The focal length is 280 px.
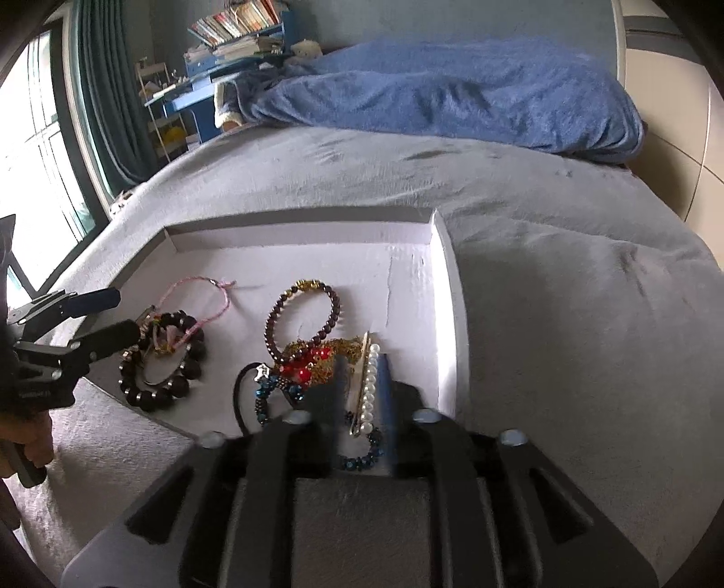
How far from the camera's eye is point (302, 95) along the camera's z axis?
2.319 feet

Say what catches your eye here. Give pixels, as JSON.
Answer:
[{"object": "blue shelf", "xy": [235, 27]}]

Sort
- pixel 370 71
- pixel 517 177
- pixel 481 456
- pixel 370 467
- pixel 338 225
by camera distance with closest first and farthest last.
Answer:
1. pixel 481 456
2. pixel 370 467
3. pixel 338 225
4. pixel 517 177
5. pixel 370 71

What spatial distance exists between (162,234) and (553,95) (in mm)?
901

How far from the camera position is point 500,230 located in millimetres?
256

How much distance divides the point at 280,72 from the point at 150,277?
1.09m

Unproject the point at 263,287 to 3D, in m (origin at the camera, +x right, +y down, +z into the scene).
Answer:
(-0.077, -0.008, 0.216)

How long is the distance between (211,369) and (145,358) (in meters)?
0.07

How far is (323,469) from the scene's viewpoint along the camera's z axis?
63mm

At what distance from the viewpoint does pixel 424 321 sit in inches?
6.94

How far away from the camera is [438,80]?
59.1cm

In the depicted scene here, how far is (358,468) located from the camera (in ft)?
0.38

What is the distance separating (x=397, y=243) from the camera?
23.2 cm

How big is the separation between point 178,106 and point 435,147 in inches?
61.99

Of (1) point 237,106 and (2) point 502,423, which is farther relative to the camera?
(1) point 237,106

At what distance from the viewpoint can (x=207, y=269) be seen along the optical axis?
0.24 metres

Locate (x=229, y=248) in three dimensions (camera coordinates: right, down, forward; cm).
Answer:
(-13.4, -5.0, 26.3)

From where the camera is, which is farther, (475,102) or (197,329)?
(475,102)
